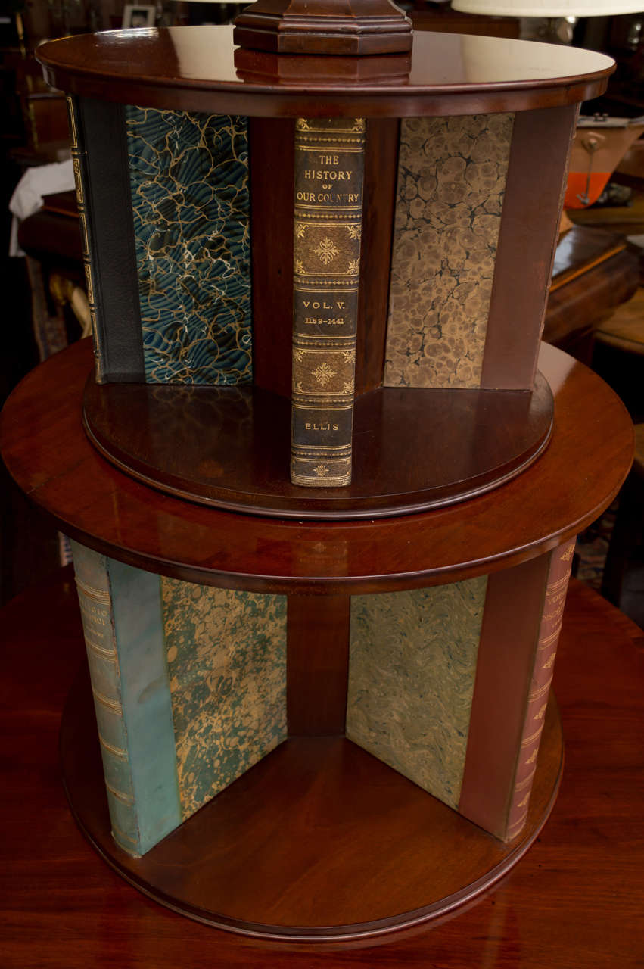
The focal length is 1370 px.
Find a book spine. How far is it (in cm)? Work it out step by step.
Position in the image: (325, 296)
Edges: (319, 484), (331, 118)
Span in pixels = sqrt((331 - 319)^2 + (484 - 118)^2) = 366 px
True span: about 27.3 cm
Distance = focal length * true span / span in pixels = 1370 * 27.3 / 366 = 102.2 cm
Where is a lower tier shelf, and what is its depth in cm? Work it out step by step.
Position in the image: (308, 838)
Edges: (79, 823), (525, 850)
Span in pixels = sqrt((525 - 79)^2 + (850 - 823)^2) = 447 px
True span: about 42.3 cm
Distance = focal length * true span / span in pixels = 1370 * 42.3 / 447 = 129.6 cm
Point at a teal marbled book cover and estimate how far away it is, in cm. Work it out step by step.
Position in the image: (193, 243)
Edges: (183, 111), (203, 383)
Span in pixels = sqrt((203 - 183)^2 + (383 - 111)^2) = 273 px
True span: about 23.2 cm
Distance = focal length * true span / span in pixels = 1370 * 23.2 / 273 = 116.4 cm
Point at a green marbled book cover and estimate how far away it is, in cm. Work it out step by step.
Position in the image: (222, 683)
Edges: (213, 796), (227, 590)
Span in pixels = sqrt((227 - 213)^2 + (796 - 590)^2) = 206 px
True span: about 20.1 cm
Distance = focal length * true span / span in pixels = 1370 * 20.1 / 206 = 133.7 cm
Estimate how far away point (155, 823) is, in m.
1.290
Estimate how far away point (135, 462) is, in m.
1.113
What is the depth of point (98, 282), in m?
1.176
